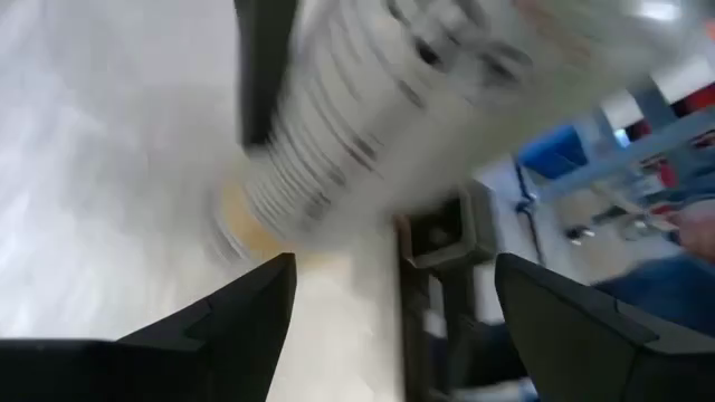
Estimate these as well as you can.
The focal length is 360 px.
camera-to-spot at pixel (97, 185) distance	14.1 centimetres.
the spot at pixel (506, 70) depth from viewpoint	7.2 centimetres.
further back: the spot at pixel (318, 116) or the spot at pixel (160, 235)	The spot at pixel (160, 235).
